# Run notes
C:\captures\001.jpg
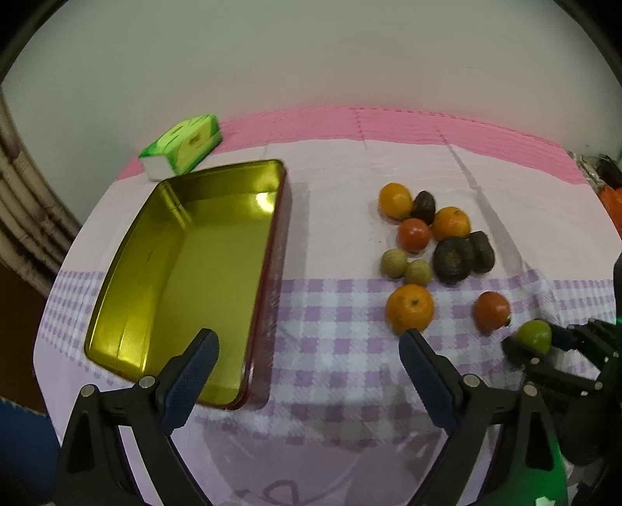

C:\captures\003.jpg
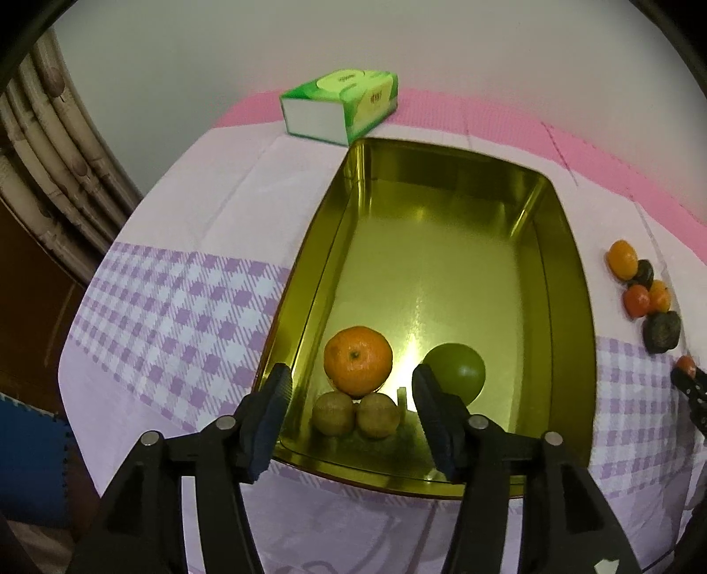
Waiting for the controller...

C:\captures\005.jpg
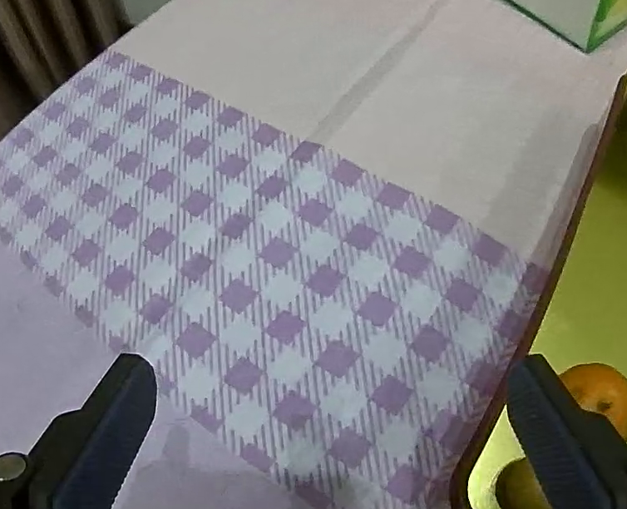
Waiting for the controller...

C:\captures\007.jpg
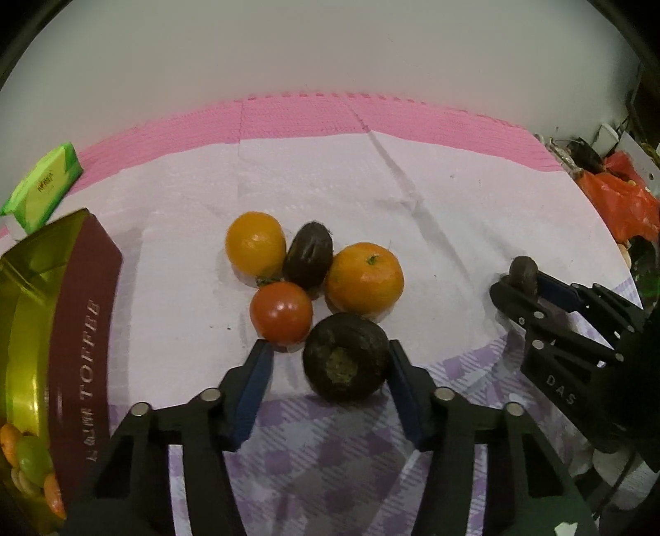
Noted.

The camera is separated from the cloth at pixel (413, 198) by 20 centimeters.
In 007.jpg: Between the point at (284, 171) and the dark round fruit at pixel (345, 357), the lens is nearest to the dark round fruit at pixel (345, 357).
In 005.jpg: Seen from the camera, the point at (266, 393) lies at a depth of 20 centimeters.
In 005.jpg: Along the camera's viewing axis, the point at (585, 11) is 27 centimeters out.
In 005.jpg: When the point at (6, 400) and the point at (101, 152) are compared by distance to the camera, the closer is the point at (6, 400).
